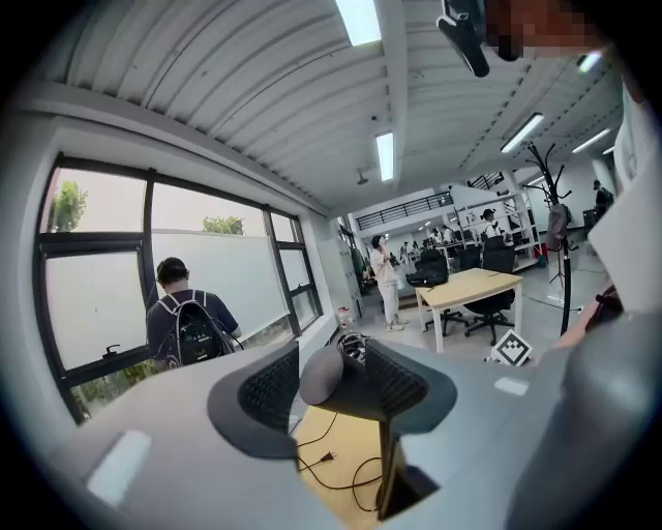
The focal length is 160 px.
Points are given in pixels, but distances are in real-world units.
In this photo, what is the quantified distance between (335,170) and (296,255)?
1.706 meters

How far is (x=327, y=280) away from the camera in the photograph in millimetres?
3099

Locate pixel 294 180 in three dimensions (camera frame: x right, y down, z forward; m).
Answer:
(-0.606, -1.449, 2.459)

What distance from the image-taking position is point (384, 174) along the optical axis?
2.222 meters

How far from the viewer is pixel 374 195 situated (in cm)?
372.3

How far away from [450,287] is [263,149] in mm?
2722

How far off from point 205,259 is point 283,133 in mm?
1619

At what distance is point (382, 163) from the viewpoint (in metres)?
1.892

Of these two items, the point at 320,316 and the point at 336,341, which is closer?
the point at 336,341

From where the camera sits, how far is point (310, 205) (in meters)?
3.191

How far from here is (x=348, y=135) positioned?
166.6 centimetres

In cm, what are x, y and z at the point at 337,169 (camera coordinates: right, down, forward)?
(14.0, -164.6, 243.6)

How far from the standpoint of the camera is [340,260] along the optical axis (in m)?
2.965

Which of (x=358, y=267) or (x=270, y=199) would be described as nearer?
(x=270, y=199)

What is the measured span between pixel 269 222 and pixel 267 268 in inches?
29.93

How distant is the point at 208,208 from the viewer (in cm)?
147.0

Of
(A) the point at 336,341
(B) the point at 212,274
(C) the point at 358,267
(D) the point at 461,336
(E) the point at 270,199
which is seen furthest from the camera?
(C) the point at 358,267
